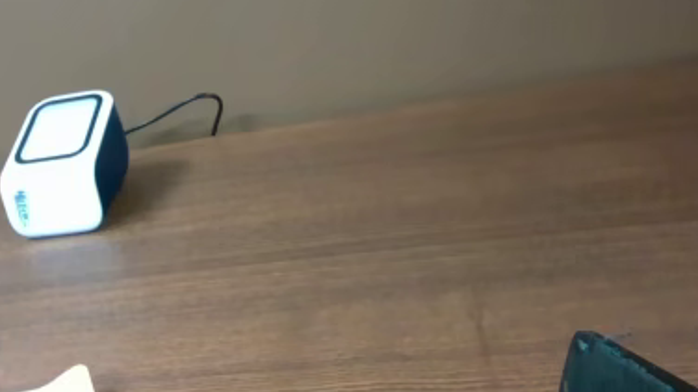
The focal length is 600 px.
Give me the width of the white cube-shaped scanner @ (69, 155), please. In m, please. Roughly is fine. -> 0.11
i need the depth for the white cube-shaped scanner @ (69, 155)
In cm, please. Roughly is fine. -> 51
